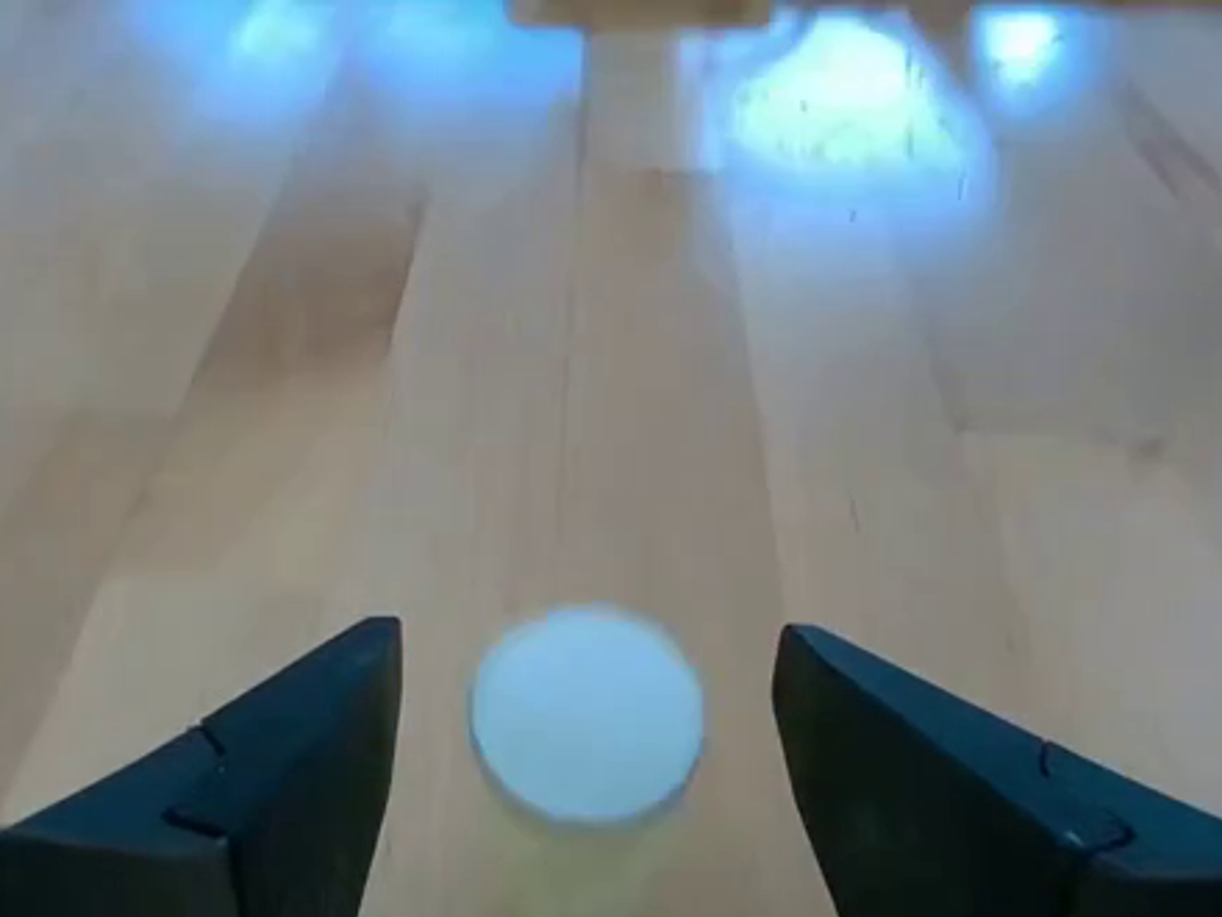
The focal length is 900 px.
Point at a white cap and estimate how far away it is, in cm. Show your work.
Position in the image: (587, 690)
Edge pixels: (470, 715), (701, 715)
Span in pixels = 701 - 470 = 231 px
True span ≈ 2.6 cm
Distance = focal length × true span / span in pixels = 900 × 2.6 / 231 = 10.1 cm
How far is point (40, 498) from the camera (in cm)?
20.2
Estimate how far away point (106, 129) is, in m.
0.315
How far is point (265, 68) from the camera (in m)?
0.346
